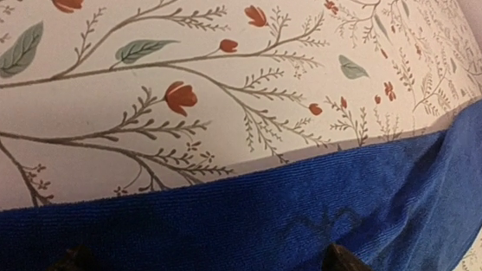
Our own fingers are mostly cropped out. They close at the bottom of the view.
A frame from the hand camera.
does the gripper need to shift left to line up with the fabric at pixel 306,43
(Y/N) N.
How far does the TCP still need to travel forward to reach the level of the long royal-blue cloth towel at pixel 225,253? About 15 mm.
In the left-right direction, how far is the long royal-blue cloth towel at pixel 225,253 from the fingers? 7 mm to the right.
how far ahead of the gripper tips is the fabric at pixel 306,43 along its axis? About 118 mm.
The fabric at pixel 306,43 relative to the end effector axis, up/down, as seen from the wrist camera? 52 mm up.
